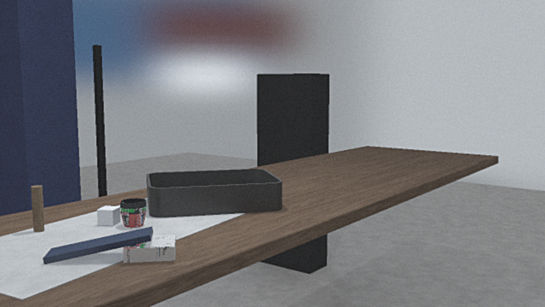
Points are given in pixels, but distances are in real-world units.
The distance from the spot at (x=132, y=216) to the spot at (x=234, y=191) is 0.207 metres.
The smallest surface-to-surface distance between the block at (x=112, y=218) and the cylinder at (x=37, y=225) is 0.089 metres.
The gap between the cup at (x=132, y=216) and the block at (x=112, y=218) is 0.011 metres.
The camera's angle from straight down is 83 deg.
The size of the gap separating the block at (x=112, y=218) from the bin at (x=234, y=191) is 0.064 metres.
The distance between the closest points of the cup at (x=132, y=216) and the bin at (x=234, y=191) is 0.041 metres.
